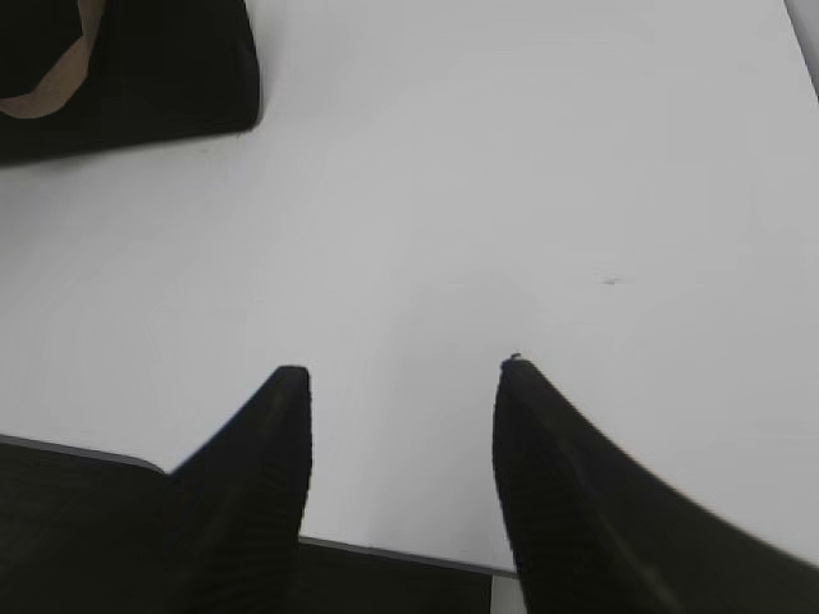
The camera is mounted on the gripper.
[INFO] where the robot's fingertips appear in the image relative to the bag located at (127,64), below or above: below
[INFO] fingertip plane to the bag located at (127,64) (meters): 0.293
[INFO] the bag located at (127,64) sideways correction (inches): left by 6.2
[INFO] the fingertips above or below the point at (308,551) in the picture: above
